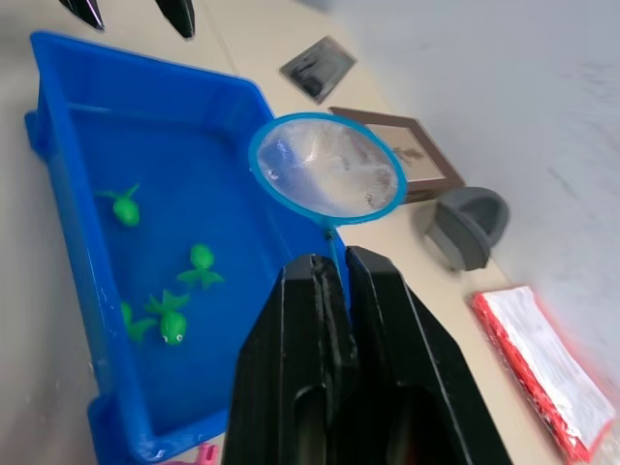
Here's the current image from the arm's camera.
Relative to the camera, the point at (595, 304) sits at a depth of 56.8 cm.
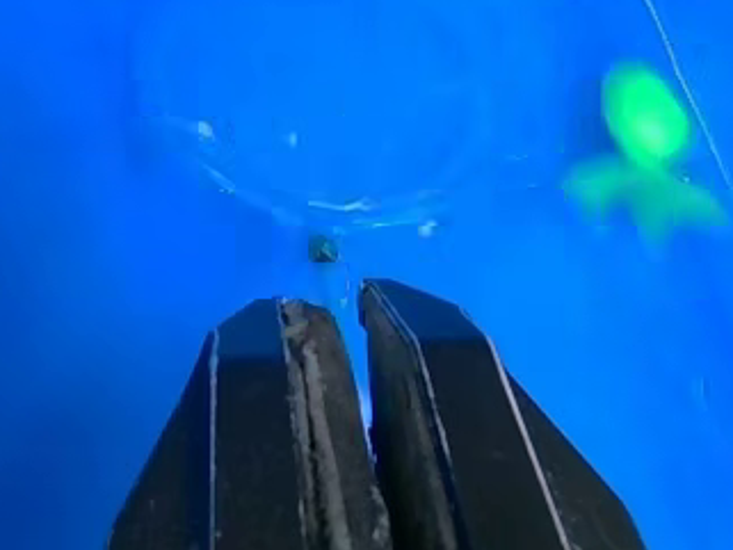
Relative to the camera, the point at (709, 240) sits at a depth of 17.7 cm.
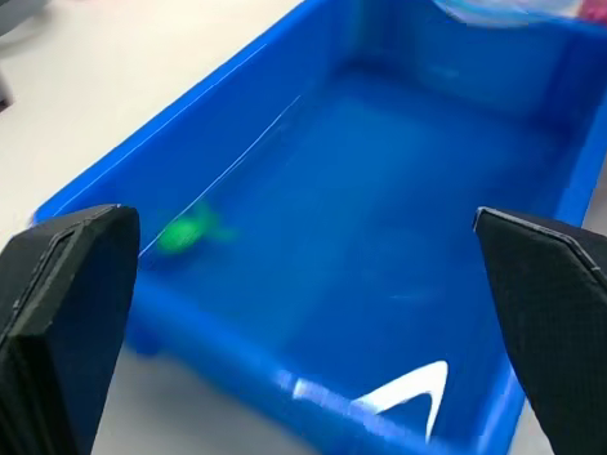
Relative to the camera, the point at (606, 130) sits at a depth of 25.1 cm.
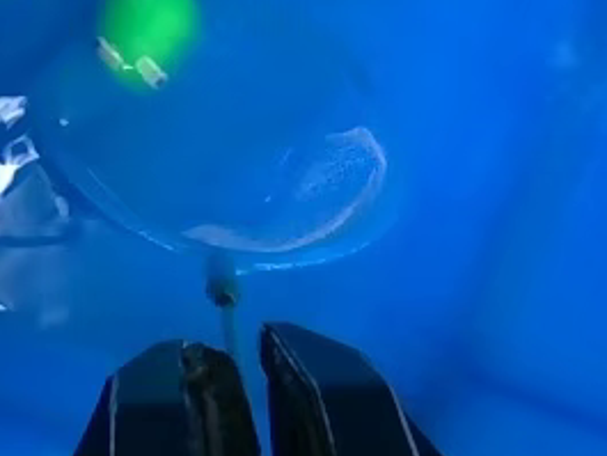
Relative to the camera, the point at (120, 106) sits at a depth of 17.3 cm.
